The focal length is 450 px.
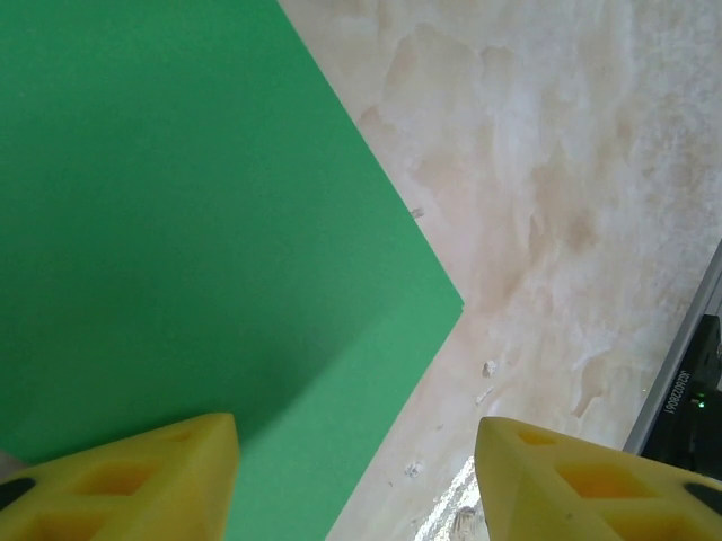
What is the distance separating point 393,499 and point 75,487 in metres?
0.096

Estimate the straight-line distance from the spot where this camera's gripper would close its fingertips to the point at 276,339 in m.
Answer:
0.028

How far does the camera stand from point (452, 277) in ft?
0.471

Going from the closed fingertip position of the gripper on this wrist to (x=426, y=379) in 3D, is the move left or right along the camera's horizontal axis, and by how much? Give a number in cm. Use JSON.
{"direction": "right", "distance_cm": 2.2}

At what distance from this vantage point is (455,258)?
144 millimetres

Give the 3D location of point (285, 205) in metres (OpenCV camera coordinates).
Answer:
(-0.015, -0.016, 0.101)

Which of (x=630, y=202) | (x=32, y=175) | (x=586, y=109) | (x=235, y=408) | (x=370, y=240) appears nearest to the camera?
(x=32, y=175)

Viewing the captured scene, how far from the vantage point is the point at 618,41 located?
0.213 meters

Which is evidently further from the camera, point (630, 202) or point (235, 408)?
point (630, 202)

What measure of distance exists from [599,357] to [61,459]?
0.239 meters

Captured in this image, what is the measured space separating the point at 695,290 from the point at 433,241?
1.098ft

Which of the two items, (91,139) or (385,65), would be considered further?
(385,65)

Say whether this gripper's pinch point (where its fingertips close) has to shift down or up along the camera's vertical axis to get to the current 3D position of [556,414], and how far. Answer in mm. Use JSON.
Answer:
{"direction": "down", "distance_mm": 30}

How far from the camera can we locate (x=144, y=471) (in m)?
0.070

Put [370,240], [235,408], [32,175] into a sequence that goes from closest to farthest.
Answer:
[32,175], [235,408], [370,240]

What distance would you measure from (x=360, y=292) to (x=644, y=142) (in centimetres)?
22.4

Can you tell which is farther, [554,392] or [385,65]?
[554,392]

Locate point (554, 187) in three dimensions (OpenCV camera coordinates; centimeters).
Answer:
(8.3, -3.6, 18.3)

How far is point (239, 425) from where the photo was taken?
9.8 cm

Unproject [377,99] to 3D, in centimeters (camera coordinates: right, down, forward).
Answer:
(0.6, -4.6, 11.6)

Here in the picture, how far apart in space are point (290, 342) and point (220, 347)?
0.017m

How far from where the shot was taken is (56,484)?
0.063 m

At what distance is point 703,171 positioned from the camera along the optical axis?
33.8 cm

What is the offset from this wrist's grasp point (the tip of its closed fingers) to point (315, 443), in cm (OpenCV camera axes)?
(-1.1, 0.9, 1.9)

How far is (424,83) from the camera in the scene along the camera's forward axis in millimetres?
127

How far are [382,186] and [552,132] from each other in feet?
0.324

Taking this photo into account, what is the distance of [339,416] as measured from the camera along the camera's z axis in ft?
0.382
